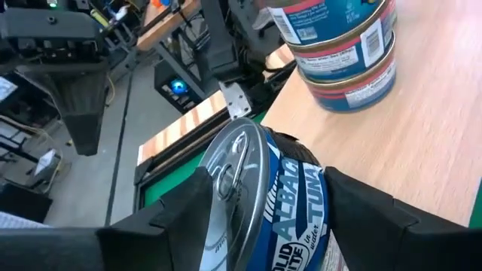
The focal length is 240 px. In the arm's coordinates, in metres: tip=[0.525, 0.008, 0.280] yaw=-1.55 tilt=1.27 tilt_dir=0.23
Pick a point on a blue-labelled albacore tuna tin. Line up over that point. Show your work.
Blue-labelled albacore tuna tin: pixel (267, 199)
Spot straight below the gripper: (265, 180)
Error right in the picture ≈ 0.007 m
Error up in the picture ≈ -0.021 m
Picture right, in the arm's axes = (cos(yaw), sin(yaw)) = (cos(-1.55), sin(-1.55)) = (0.021, -1.000)
Picture up, in the arm's axes = (-sin(yaw), cos(yaw)) = (1.000, 0.021)
Move = error right · picture right + error up · picture up = 0.007 · (0.021, -1.000) + (-0.021) · (1.000, 0.021) = (-0.021, -0.007) m
Target = tip + move = (0.525, 0.008) + (-0.021, -0.007) = (0.504, 0.001) m
Length of the move = √((-0.021)² + (-0.007)²) = 0.022 m
Lined up before moving (within 0.02 m)? 0.022 ≥ 0.02, so no
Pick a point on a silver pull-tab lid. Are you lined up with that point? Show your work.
Silver pull-tab lid: pixel (232, 175)
Spot straight below the gripper: (265, 180)
Error right in the picture ≈ -0.009 m
Error up in the picture ≈ -0.003 m
Picture right, in the arm's axes = (cos(yaw), sin(yaw)) = (cos(-1.55), sin(-1.55)) = (0.021, -1.000)
Picture up, in the arm's axes = (-sin(yaw), cos(yaw)) = (1.000, 0.021)
Move = error right · picture right + error up · picture up = -0.009 · (0.021, -1.000) + (-0.003) · (1.000, 0.021) = (-0.003, 0.009) m
Target = tip + move = (0.525, 0.008) + (-0.003, 0.009) = (0.522, 0.017) m
Length of the move = √((-0.003)² + 0.009²) = 0.009 m
Lined up (within 0.02 m)? 0.009 < 0.02, so yes
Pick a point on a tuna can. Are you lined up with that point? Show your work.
Tuna can: pixel (295, 205)
Spot straight below the gripper: (265, 180)
Error right in the picture ≈ 0.013 m
Error up in the picture ≈ -0.020 m
Picture right, in the arm's axes = (cos(yaw), sin(yaw)) = (cos(-1.55), sin(-1.55)) = (0.021, -1.000)
Picture up, in the arm's axes = (-sin(yaw), cos(yaw)) = (1.000, 0.021)
Move = error right · picture right + error up · picture up = 0.013 · (0.021, -1.000) + (-0.020) · (1.000, 0.021) = (-0.020, -0.013) m
Target = tip + move = (0.525, 0.008) + (-0.020, -0.013) = (0.505, -0.005) m
Length of the move = √((-0.020)² + (-0.013)²) = 0.024 m
Lined up (within 0.02 m)? 0.024 ≥ 0.02, so no
